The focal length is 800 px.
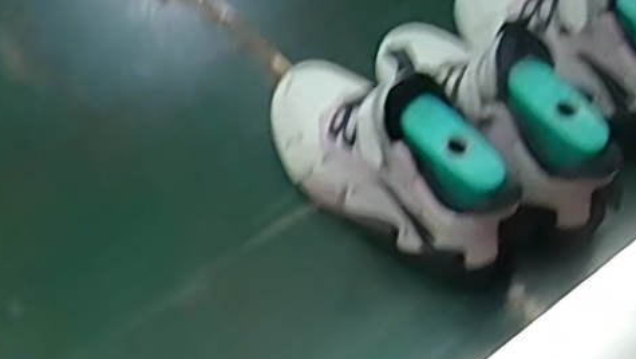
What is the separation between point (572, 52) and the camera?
22.24 inches

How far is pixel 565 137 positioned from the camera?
18.62 inches

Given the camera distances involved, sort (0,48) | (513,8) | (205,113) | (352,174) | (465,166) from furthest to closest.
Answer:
1. (0,48)
2. (205,113)
3. (513,8)
4. (352,174)
5. (465,166)

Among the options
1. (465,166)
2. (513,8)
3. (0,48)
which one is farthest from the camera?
(0,48)

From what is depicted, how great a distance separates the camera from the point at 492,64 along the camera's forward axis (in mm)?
492

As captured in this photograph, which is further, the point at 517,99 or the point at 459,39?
the point at 459,39

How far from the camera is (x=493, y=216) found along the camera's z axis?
0.471m

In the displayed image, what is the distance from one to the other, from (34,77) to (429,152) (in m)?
0.400

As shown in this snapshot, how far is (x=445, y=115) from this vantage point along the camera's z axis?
481 mm

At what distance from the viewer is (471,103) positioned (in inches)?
20.35

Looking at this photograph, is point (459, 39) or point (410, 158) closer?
point (410, 158)

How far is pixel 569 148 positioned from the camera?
1.556ft

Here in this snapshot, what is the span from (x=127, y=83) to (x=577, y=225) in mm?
406

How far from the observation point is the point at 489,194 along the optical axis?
1.503ft

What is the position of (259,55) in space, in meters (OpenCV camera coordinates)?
(-0.049, -0.105, 0.689)

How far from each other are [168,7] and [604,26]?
15.77 inches

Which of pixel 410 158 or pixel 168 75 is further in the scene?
pixel 168 75

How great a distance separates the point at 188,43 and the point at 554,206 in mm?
372

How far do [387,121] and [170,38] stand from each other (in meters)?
0.316

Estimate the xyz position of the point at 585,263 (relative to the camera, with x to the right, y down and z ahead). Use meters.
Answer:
(0.186, 0.058, 0.537)

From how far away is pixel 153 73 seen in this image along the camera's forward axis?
2.344 ft

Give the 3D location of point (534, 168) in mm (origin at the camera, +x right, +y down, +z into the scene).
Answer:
(138, -7, 497)

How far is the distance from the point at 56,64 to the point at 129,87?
0.072 metres
